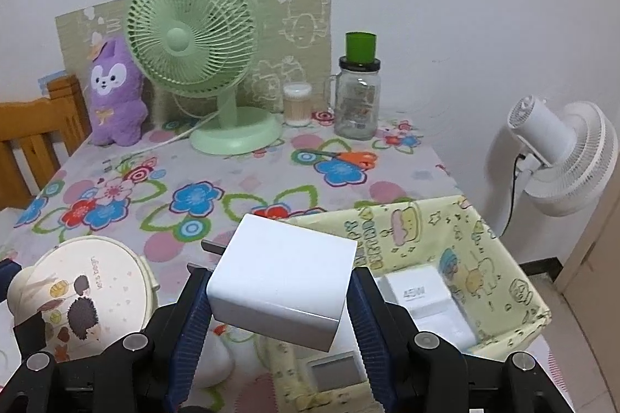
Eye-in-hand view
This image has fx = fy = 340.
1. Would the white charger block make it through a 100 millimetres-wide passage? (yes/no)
yes
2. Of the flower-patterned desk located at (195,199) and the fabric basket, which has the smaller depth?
fabric basket
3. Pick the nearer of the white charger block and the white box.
white charger block
